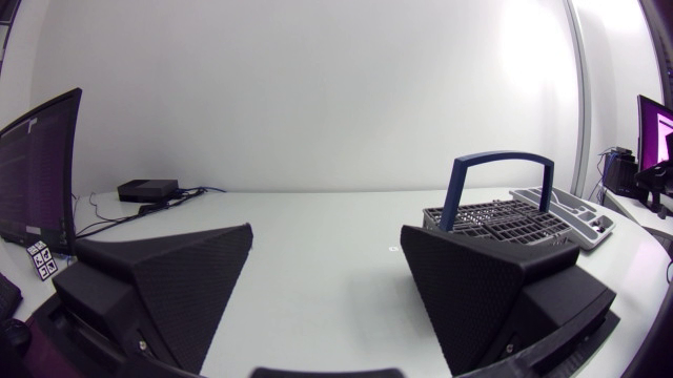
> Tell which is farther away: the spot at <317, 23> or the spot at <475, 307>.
The spot at <317, 23>.
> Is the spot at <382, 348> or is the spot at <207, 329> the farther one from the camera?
The spot at <382, 348>.
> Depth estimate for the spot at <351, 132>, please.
Around 77.3 centimeters.
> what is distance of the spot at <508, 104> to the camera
Around 75.7 centimeters.
